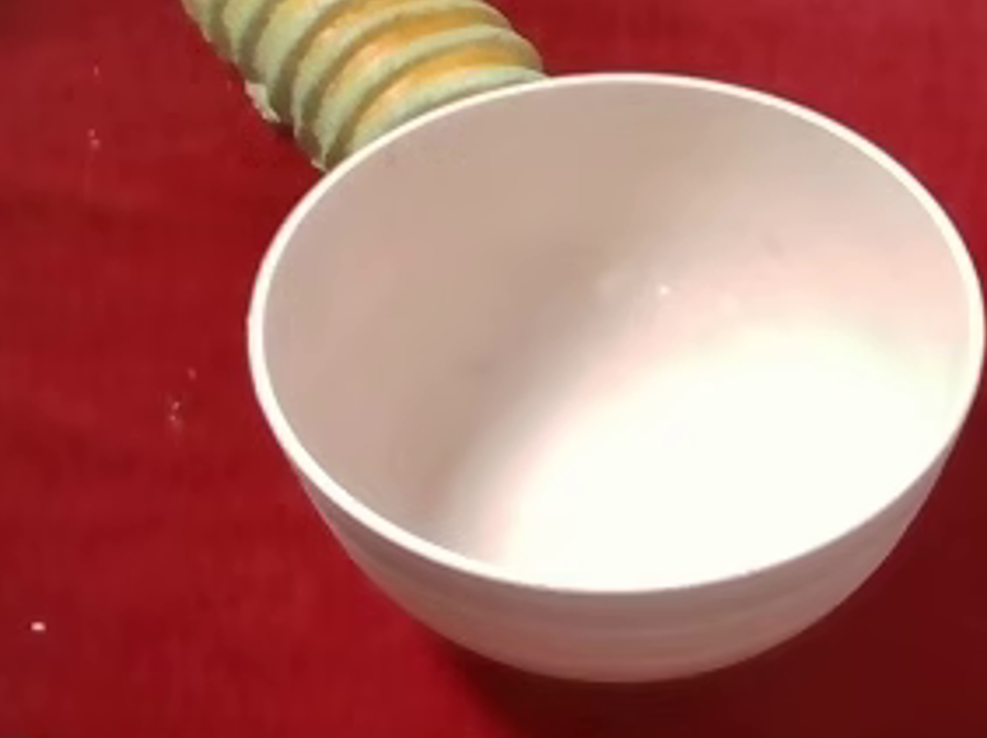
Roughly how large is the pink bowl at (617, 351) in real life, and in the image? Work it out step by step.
Real size ≈ 14.2 cm
Edges: (325, 518), (939, 211)
Size in pixels = √((939 − 325)² + (518 − 211)²) = 686 px
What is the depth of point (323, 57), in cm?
53.2
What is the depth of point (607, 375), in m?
0.495
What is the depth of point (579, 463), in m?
0.482
